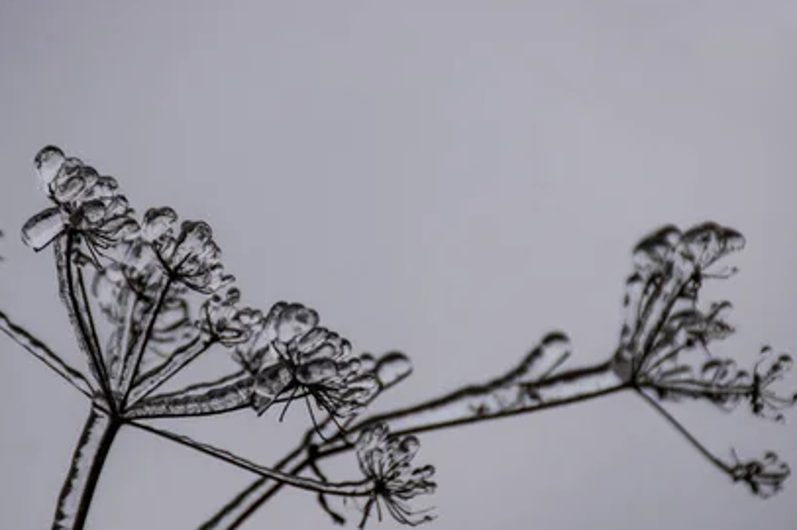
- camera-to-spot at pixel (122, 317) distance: 21 cm
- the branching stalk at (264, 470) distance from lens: 20 cm
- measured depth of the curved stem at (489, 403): 21 cm
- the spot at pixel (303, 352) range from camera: 20 cm
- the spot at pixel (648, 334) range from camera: 21 cm
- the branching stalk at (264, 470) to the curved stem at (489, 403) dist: 3 cm
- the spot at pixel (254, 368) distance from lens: 20 cm
